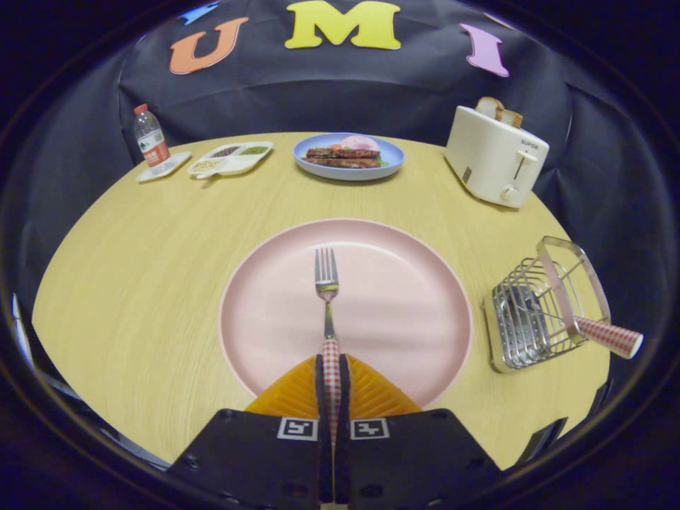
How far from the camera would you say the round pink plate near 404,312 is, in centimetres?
18.0 centimetres.
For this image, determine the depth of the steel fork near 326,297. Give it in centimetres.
18.7 centimetres.
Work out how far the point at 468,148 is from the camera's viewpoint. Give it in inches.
12.4 inches.
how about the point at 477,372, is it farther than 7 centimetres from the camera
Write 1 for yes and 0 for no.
1
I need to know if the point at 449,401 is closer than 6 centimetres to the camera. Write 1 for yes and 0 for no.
0
